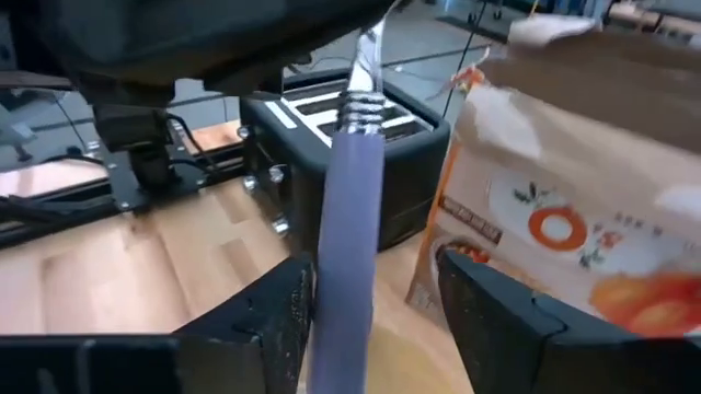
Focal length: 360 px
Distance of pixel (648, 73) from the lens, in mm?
Pixel (648, 73) appears at a camera distance of 239 mm.
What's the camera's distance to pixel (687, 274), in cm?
Looking through the camera, pixel (687, 274) is about 22.1 cm away.
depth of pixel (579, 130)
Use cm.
The z-distance from the camera to pixel (579, 130) is 21.5 cm.
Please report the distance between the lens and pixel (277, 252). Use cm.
The camera sees pixel (277, 252) at a depth of 49.5 cm.
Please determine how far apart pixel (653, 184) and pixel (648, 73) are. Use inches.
The straight-line distance between pixel (653, 184) and pixel (648, 73) is 3.8 in.
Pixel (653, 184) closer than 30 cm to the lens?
yes
